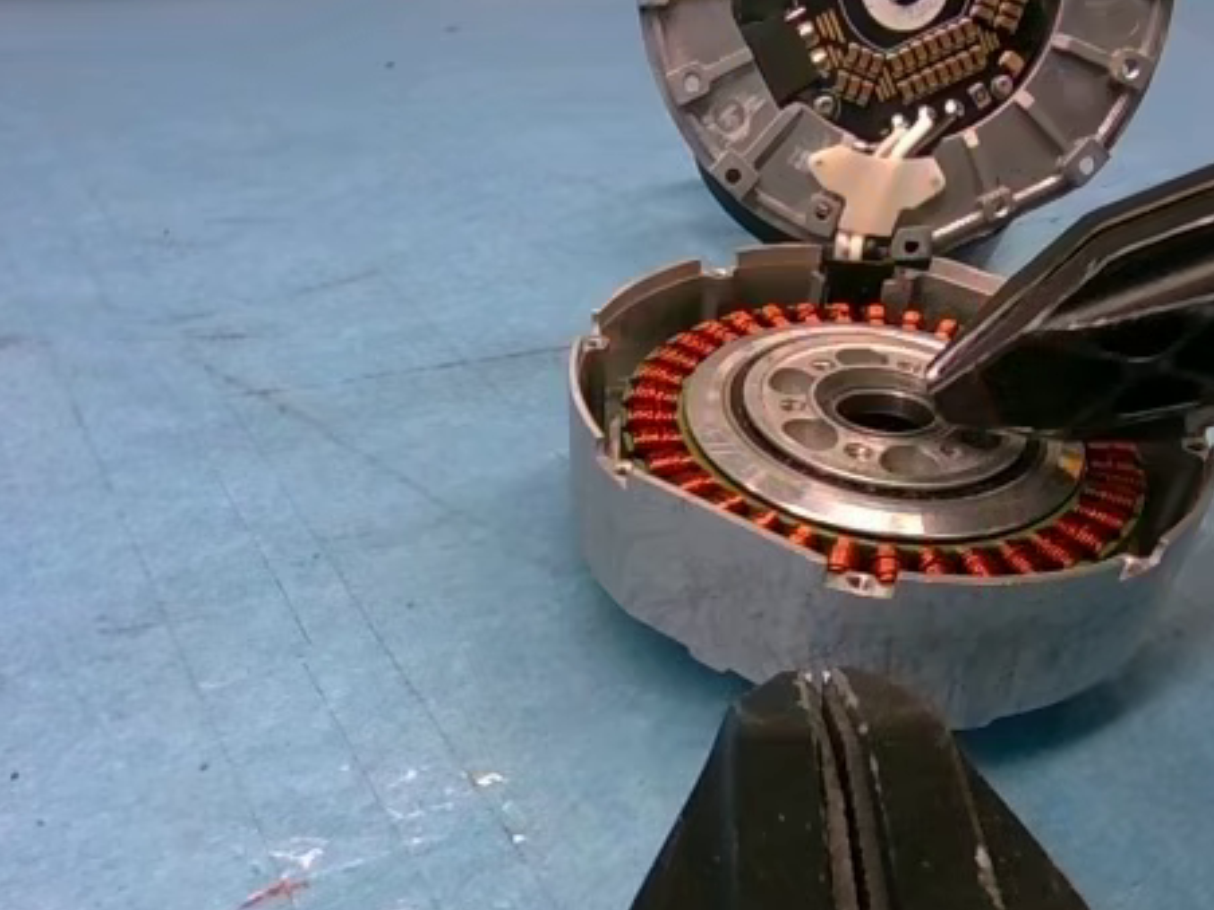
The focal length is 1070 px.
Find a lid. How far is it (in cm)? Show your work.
Position in the image: (890, 84)
Endpoints: (662, 85), (1145, 85)
Size in pixels = 1145 - 662 = 483 px
Real size ~ 8.1 cm
Distance = focal length * real size / size in pixels = 1070 * 8.1 / 483 = 17.9 cm
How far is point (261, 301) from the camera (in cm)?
21.6
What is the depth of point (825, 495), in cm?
13.9
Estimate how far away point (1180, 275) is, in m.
0.12
